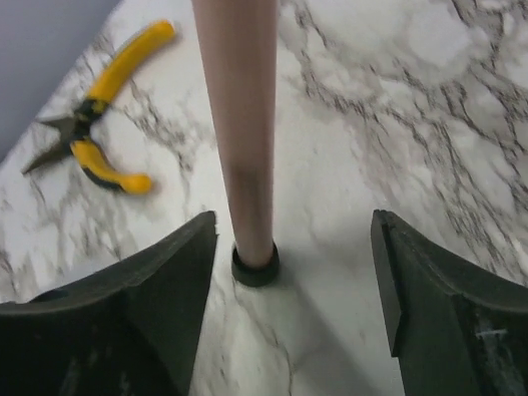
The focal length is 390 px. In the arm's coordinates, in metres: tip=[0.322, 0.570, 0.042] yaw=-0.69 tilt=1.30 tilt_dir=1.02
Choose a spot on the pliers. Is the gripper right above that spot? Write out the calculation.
Pliers: pixel (74, 127)
Going straight down, the gripper lands at: (323, 233)
Gap right in the image ≈ -0.180 m
Gap up in the image ≈ 0.093 m
Image right, in the arm's axes = (cos(yaw), sin(yaw)) = (cos(-0.69), sin(-0.69)) = (0.771, -0.637)
Image up, in the arm's axes = (-sin(yaw), cos(yaw)) = (0.637, 0.771)
Move = gap right · image right + gap up · image up = -0.180 · (0.771, -0.637) + 0.093 · (0.637, 0.771) = (-0.080, 0.186) m
Target = tip + move = (0.322, 0.570) + (-0.080, 0.186) = (0.242, 0.756) m
Distance to move = √((-0.080)² + 0.186²) = 0.202 m
Lined up (within 0.02 m)? 0.202 ≥ 0.02, so no
